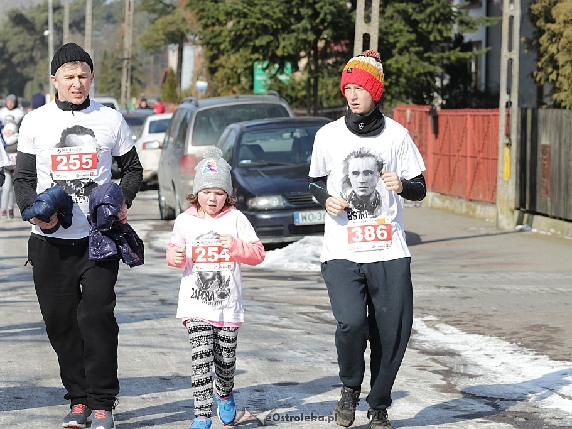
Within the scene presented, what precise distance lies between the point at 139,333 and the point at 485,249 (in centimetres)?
737

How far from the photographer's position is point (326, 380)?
283 inches

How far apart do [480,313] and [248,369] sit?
3076mm

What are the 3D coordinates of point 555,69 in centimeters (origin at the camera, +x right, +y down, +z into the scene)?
(495, -266, 2060)

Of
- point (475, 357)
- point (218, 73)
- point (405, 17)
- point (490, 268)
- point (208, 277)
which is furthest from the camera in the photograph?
point (218, 73)

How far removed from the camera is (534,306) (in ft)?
33.2

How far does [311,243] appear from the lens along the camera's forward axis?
13.3m

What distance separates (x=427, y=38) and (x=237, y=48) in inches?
179

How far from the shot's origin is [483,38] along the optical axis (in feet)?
105

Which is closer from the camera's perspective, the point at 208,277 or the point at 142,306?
the point at 208,277

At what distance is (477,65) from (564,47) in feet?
45.5

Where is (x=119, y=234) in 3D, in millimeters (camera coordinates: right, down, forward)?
(-822, 99, 5532)

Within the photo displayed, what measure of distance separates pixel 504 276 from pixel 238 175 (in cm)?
377

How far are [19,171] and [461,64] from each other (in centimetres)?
2545

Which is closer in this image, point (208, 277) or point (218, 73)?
point (208, 277)

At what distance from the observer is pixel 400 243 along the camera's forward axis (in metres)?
5.65

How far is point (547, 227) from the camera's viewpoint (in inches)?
659

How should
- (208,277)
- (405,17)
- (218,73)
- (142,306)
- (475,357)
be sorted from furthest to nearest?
(218,73) > (405,17) > (142,306) > (475,357) > (208,277)

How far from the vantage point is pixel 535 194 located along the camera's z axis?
17358mm

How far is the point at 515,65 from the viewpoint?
17107 mm

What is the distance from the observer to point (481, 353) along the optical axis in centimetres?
822

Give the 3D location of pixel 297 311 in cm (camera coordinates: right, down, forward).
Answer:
(11, 87, 1000)

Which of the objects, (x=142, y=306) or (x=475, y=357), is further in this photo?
(x=142, y=306)
